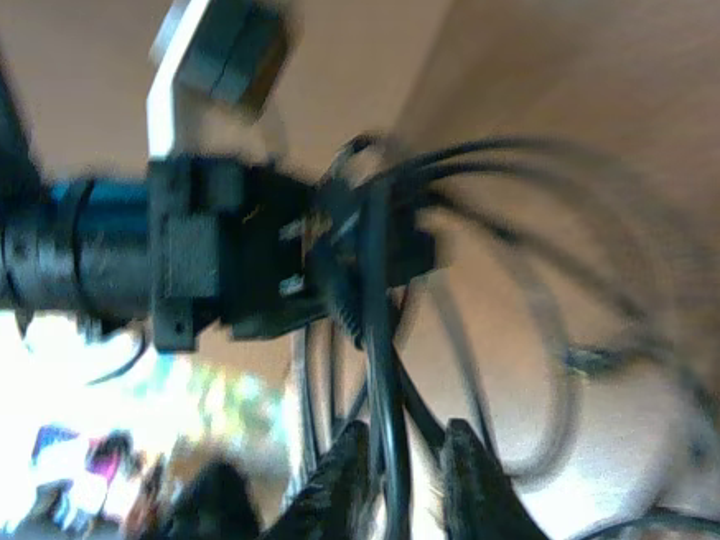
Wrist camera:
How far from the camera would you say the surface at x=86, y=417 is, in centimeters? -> 254.4 centimeters
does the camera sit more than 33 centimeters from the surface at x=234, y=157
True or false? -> false
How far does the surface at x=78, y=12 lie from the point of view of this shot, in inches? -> 30.3 inches
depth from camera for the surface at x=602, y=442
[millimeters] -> 256 millimeters
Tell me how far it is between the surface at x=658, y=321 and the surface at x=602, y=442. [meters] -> 0.065 meters
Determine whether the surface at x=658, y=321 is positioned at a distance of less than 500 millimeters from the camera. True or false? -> true
